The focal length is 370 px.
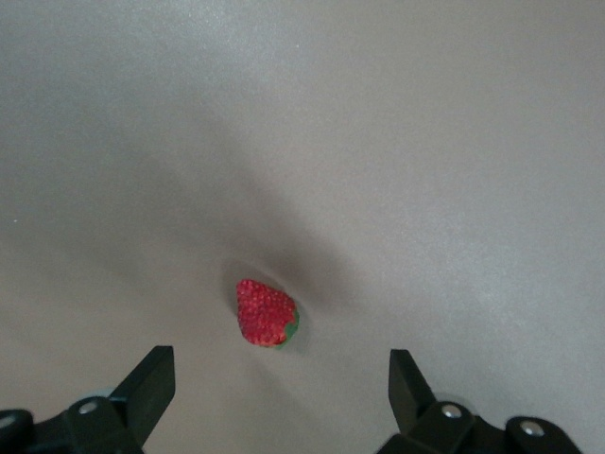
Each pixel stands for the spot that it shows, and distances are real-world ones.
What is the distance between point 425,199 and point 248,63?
0.385 feet

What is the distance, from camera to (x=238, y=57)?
0.188m

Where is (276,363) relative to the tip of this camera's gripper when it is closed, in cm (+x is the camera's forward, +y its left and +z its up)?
(4.7, 0.6, -1.4)

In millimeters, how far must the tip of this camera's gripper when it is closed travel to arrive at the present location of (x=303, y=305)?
48

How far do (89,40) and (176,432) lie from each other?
0.737 feet

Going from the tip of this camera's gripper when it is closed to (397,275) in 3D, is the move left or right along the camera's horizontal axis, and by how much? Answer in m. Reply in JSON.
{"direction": "right", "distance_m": 0.061}

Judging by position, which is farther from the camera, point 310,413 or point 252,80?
point 310,413

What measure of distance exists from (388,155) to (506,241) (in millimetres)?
80

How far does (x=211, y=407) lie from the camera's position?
0.708 ft

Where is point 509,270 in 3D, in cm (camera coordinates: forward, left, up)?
(20.2, -11.3, -2.2)

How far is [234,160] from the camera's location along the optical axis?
19.6 centimetres

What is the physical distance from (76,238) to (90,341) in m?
0.061

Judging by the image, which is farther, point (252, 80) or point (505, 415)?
point (505, 415)

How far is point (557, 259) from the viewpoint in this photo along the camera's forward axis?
201 millimetres

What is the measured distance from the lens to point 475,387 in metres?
0.212

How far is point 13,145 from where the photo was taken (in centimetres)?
19.6

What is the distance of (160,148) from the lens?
19.5 cm

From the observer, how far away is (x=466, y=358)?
21.0 centimetres

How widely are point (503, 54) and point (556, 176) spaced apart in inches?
2.75

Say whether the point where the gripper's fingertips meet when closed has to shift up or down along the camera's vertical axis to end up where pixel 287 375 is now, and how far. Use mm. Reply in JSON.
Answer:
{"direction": "down", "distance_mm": 22}

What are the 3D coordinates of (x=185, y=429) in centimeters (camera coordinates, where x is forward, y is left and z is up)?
(21.8, 7.2, -11.9)

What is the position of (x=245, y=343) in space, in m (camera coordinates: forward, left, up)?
(0.210, 0.035, -0.065)

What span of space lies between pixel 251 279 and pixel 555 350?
17.8 centimetres

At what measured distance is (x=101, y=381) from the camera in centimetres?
21.5
